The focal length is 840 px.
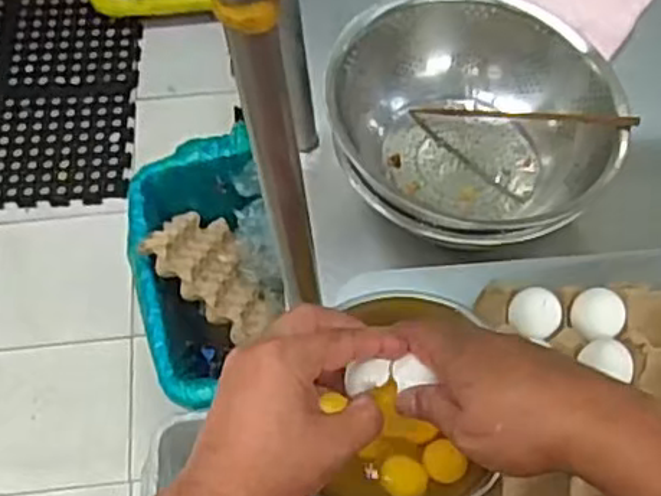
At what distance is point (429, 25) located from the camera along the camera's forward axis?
733mm

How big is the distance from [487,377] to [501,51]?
38.4cm

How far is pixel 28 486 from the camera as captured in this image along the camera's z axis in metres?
1.555

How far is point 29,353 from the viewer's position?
66.42 inches

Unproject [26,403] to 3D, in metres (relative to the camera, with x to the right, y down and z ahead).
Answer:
(-0.577, 0.302, 1.623)

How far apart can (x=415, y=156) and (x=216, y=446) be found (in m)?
0.398

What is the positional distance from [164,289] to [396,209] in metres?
0.658

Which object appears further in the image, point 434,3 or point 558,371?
point 434,3

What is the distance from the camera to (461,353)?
473mm

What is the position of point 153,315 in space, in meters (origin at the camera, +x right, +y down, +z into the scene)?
(-0.256, 0.103, 1.247)

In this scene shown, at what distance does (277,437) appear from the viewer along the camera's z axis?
448 millimetres

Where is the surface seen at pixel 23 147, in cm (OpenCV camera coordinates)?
(-66.6, -20.7, 194.4)

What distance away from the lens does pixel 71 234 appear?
1823mm

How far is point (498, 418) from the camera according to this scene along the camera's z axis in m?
0.440

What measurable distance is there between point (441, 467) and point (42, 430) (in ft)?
3.952

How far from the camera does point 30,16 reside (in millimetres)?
2138

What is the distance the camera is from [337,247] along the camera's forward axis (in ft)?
2.683

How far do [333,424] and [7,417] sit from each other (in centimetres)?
131.4

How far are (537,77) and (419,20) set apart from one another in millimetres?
120
